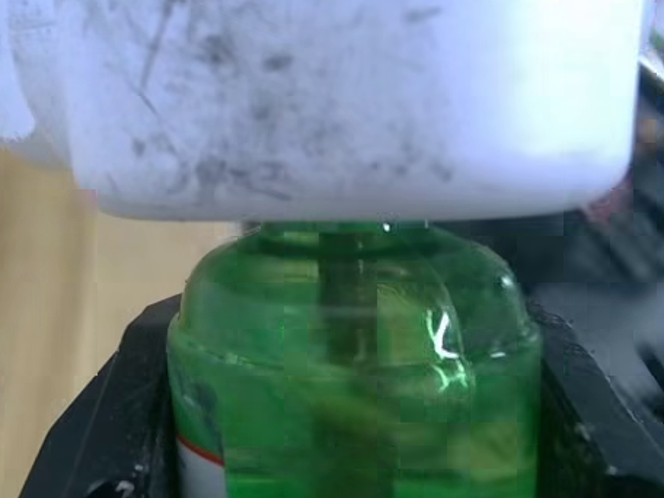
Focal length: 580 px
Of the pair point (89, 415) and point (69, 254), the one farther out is point (69, 254).
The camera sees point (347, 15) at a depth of 4.8 cm.
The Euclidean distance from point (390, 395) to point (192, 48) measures 3.7 cm.
